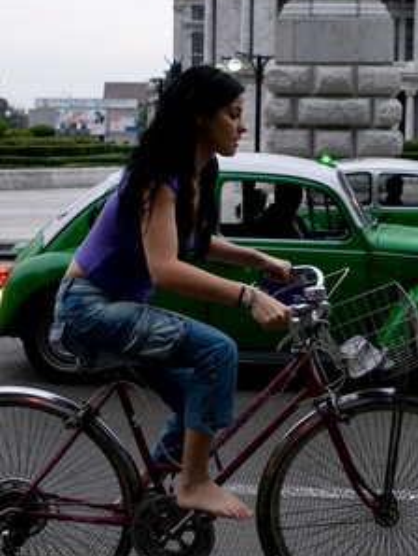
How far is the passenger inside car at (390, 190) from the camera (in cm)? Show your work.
Opposite edges: (393, 175), (393, 206)
True size ~ 31.5 cm
Apparent size = 206 - 175 = 31 px
Focal length ~ 1150 px
Depth = focal length * true size / apparent size = 1150 * 31.5 / 31 = 1168.5 cm
